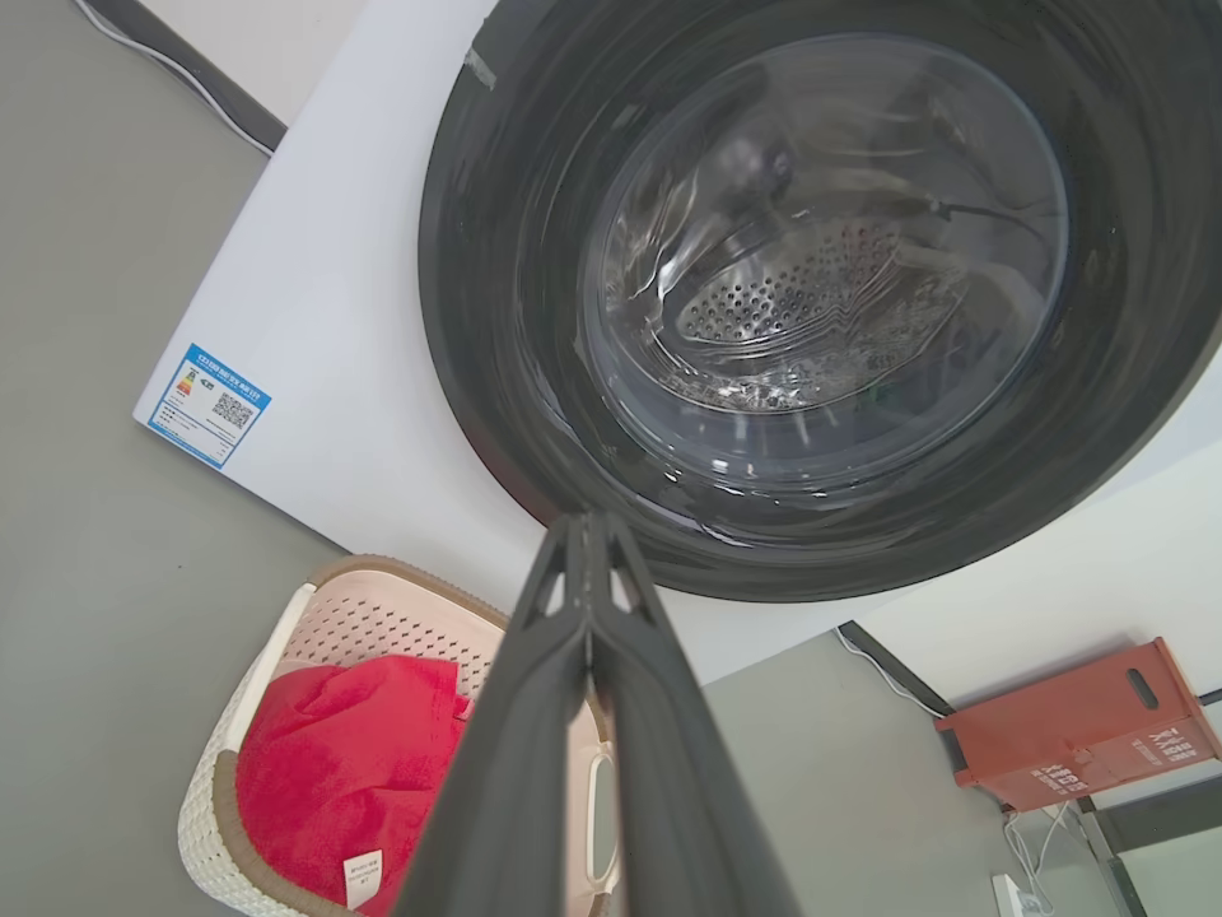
> in this photo, which way does the red-orange box at pixel (1102,727) have to slide to end up at the basket at pixel (373,609): right or left?
left
> Does moving the red-orange box at pixel (1102,727) to where the basket at pixel (373,609) is mean moving it farther from the camera or closer to the camera?
closer
